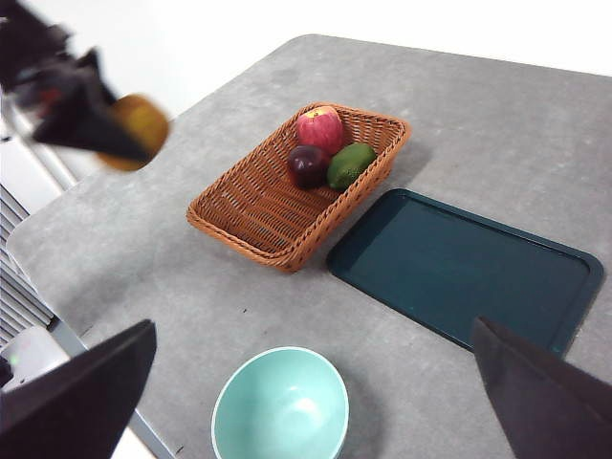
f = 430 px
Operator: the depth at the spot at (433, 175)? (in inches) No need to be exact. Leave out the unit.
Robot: 24
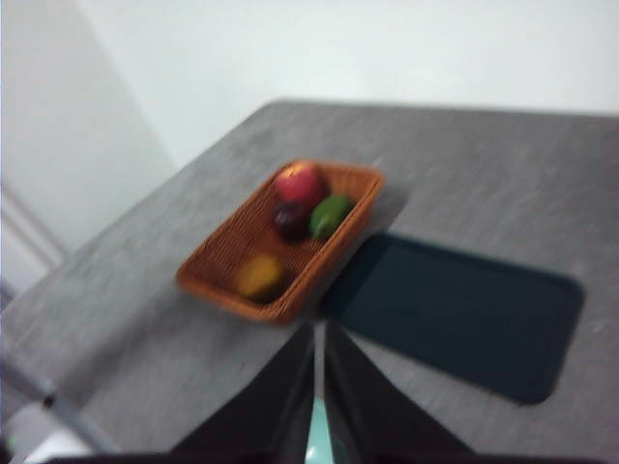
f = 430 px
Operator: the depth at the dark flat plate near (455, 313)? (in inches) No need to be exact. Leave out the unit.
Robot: 19
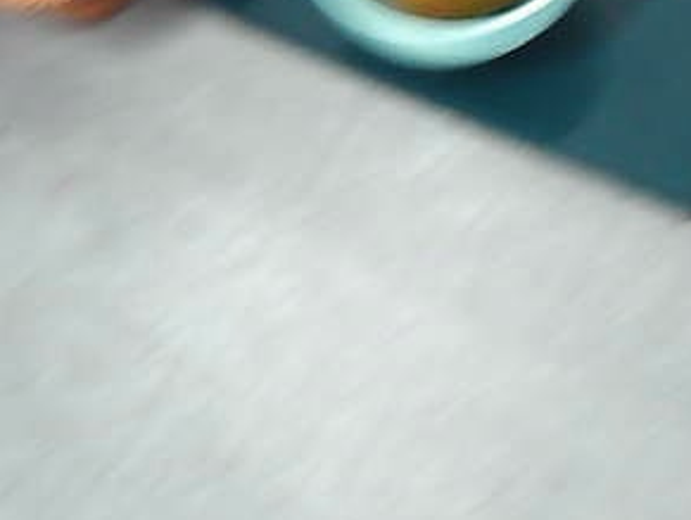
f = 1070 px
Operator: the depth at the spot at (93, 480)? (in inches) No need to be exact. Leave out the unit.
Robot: 16
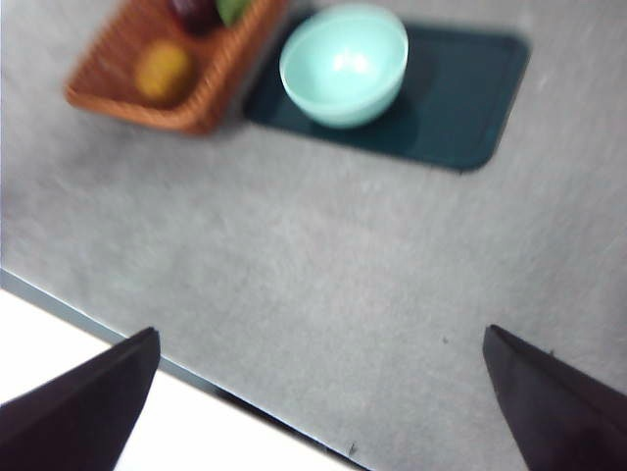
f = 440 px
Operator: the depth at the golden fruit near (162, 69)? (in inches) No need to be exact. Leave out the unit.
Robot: 18
